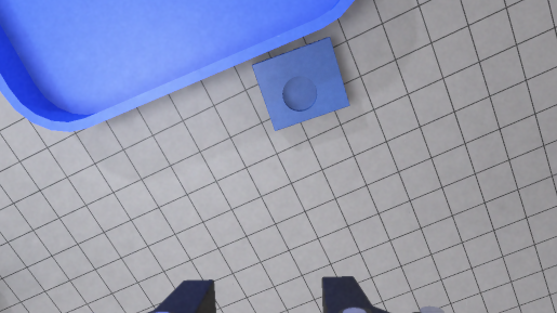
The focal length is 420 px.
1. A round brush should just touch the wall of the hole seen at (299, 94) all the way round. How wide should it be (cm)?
2.7 cm
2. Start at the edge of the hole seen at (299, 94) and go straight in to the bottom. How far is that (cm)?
0.6 cm
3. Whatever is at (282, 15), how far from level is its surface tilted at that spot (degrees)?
0 deg
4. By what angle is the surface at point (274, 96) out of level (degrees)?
0 deg
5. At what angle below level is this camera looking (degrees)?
75 deg
